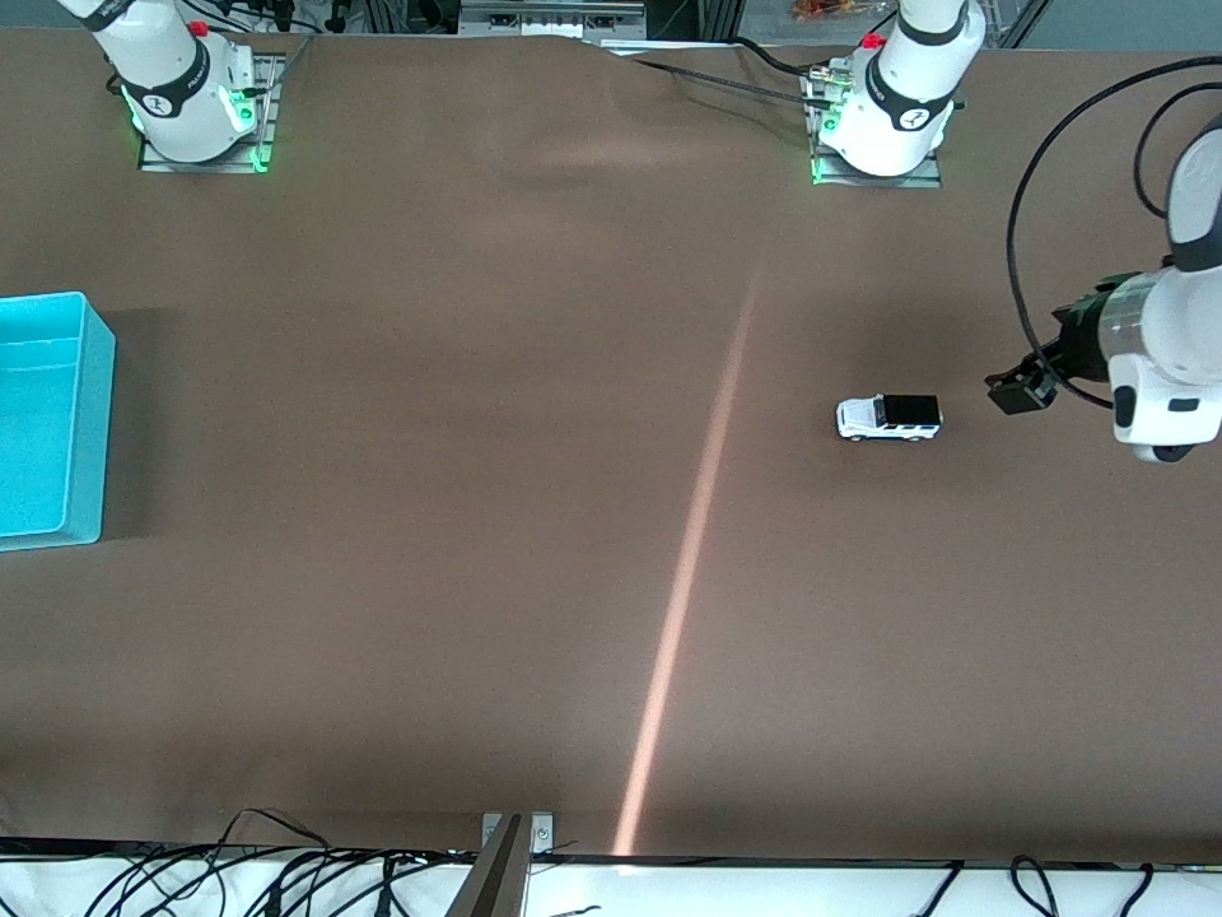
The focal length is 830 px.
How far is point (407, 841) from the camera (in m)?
0.954
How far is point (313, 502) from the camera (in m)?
1.084
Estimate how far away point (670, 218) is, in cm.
121.7
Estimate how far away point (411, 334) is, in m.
1.163
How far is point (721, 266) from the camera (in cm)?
119.5
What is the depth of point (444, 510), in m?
1.082
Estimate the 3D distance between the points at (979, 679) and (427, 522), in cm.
71.2
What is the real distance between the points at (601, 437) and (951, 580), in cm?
47.9
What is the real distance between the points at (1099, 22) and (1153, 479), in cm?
191.7
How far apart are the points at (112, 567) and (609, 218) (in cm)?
82.6
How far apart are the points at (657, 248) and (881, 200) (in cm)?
34.6
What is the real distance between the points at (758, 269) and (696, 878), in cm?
80.2
